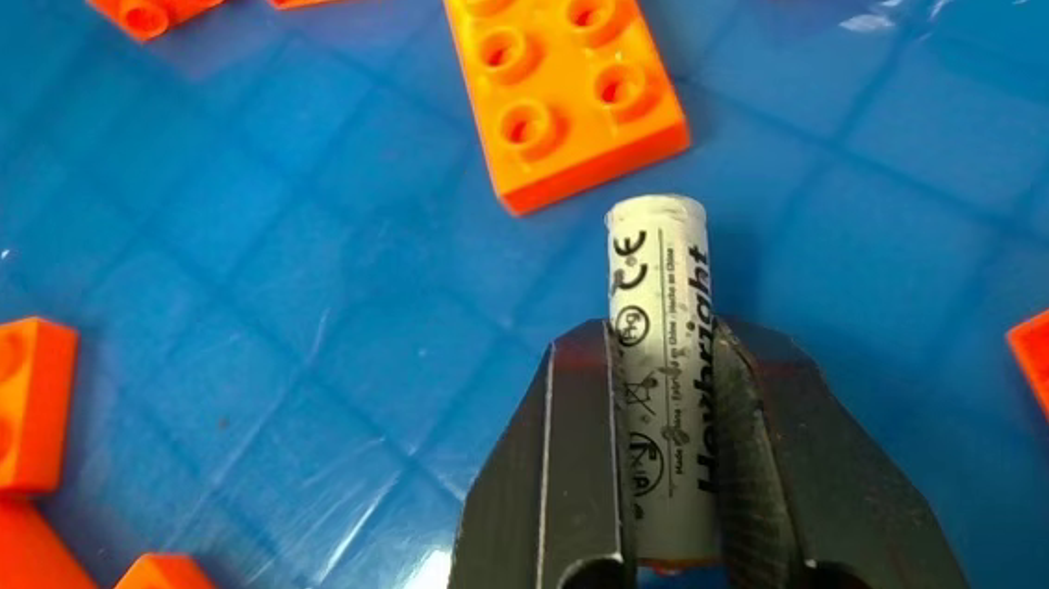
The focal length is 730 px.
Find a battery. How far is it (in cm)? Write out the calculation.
Position in the image: (660, 273)
Edge pixels: (657, 195), (672, 565)
Size in pixels = √((672 - 657)² + (565 - 195)²) = 370 px
Real size ≈ 4.7 cm
Depth = focal length × real size / size in pixels = 730 × 4.7 / 370 = 9.3 cm
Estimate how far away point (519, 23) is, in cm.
12.6
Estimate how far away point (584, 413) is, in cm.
7.5
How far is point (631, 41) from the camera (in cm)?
11.9
